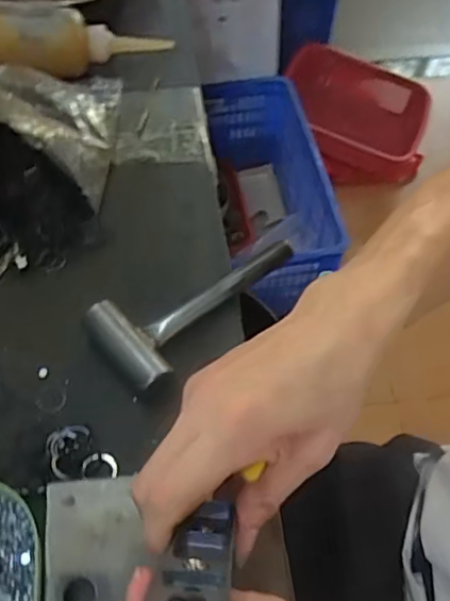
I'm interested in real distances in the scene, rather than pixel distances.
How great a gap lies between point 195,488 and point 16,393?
235 millimetres

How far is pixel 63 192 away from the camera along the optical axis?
0.537 metres

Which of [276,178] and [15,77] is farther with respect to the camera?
[276,178]

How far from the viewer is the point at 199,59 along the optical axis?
54.71 inches

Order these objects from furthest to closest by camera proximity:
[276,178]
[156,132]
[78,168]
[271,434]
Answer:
[276,178]
[156,132]
[78,168]
[271,434]

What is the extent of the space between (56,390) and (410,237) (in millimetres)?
268

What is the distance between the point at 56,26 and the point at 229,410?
46.8 cm

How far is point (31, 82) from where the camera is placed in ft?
1.888

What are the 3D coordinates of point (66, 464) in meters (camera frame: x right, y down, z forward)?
(-0.111, 0.115, 0.419)

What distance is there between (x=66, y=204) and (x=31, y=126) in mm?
62

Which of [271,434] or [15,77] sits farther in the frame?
[15,77]

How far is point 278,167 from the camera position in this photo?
1.761m

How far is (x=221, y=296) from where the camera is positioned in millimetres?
496

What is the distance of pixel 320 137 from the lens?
1.593 metres

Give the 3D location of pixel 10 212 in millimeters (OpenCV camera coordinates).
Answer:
(-176, -67, 532)

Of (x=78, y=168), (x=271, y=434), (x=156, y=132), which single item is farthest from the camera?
(x=156, y=132)

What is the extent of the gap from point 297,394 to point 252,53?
138.2 centimetres

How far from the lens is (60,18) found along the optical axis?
620 mm

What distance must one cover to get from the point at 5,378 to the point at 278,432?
10.40 inches

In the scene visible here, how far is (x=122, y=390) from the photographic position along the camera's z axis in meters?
0.459

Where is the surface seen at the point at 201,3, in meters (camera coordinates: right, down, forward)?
(-0.044, -0.532, 1.286)

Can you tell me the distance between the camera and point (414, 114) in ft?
5.782

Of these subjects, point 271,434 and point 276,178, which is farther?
point 276,178
